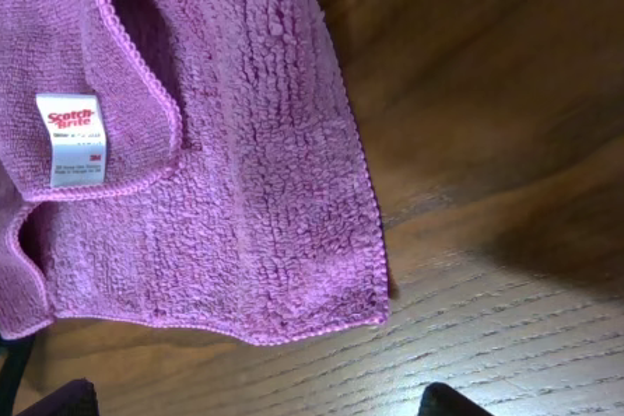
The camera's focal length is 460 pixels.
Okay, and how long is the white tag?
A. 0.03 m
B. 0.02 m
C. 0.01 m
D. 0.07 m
A
